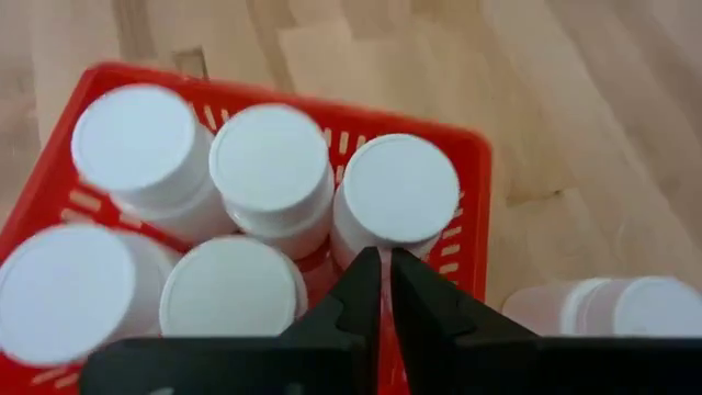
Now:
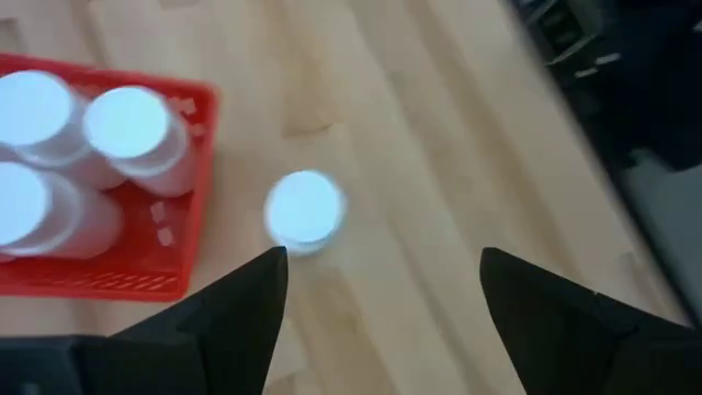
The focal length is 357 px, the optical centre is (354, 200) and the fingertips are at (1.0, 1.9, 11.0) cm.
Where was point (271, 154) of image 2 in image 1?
[497, 225]
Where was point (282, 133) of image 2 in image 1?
[507, 200]
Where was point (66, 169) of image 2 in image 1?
[284, 240]
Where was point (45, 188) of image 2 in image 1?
[289, 275]
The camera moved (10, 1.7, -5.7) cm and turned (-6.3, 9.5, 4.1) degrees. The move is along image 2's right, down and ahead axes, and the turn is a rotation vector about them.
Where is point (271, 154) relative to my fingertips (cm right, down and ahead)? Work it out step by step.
In image 1: (497, 225)
Lens distortion: small
Corrected for the turn = (497, 225) rotated by (6.3, -9.5, -4.1) degrees = (432, 178)
Shift in x = 432 - 271 = 161 px
Pixels from centre = 432 - 354 = 78 px
Depth = (focal length * move right - pixels from centre * move ahead) / shift = (357 * 10 - 78 * (-5.7)) / 161 = (3570 - (-444.6)) / 161 = 4014.6 / 161 = 24.9 cm
Right of the camera = (x - centre x) * depth / focal length = (271 - 354) * 24.9 / 357 = -5.8 cm
Down from the camera = (y - centre y) * depth / focal length = (154 - 200) * 24.9 / 357 = -3.2 cm
From the fingertips = (right, down, depth) - fingertips = (-5.8, -3.2, 24.9) - (1.0, 1.9, 11.0) = (-6.8, -5.1, 13.9) cm
Is that point where the fingertips would close? no
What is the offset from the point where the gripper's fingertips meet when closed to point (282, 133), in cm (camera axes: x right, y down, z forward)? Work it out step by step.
In image 1: (507, 200)
Lens distortion: small
Corrected for the turn = (507, 200) rotated by (6.3, -9.5, -4.1) degrees = (440, 153)
Shift in x = 440 - 282 = 158 px
Pixels from centre = 440 - 354 = 86 px
Depth = (focal length * move right - pixels from centre * move ahead) / shift = (357 * 10 - 86 * (-5.7)) / 158 = (3570 - (-490.2)) / 158 = 4060.2 / 158 = 25.7 cm
Right of the camera = (x - centre x) * depth / focal length = (282 - 354) * 25.7 / 357 = -5.2 cm
Down from the camera = (y - centre y) * depth / focal length = (133 - 200) * 25.7 / 357 = -4.8 cm
From the fingertips = (right, down, depth) - fingertips = (-5.2, -4.8, 25.7) - (1.0, 1.9, 11.0) = (-6.2, -6.7, 14.7) cm
Is that point where the fingertips would close? no
